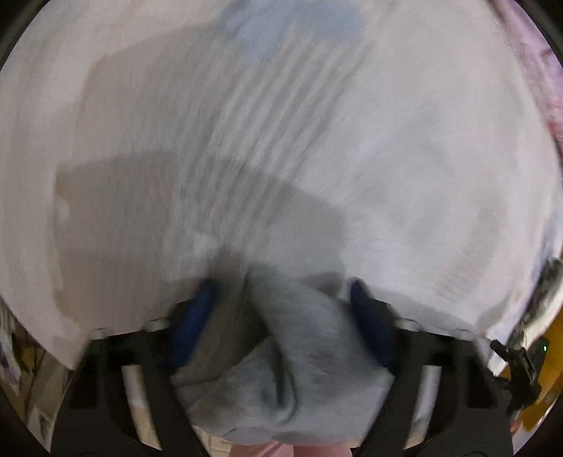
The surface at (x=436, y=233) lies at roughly 12.4 centimeters from the camera.
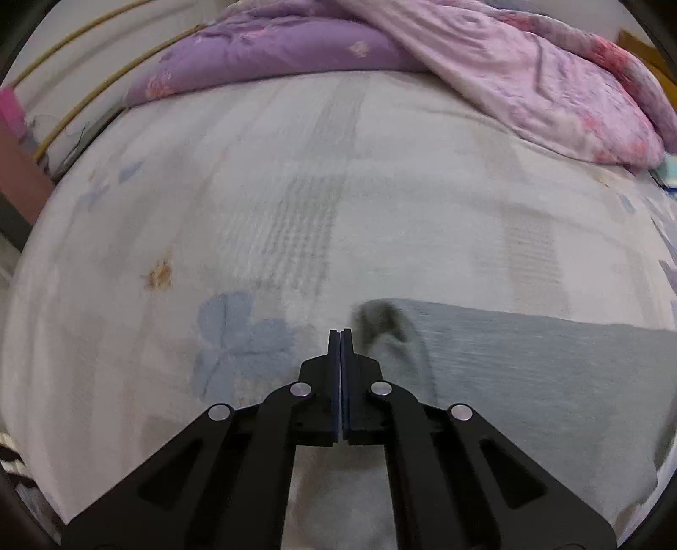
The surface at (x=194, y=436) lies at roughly 5.6 centimeters from the camera.
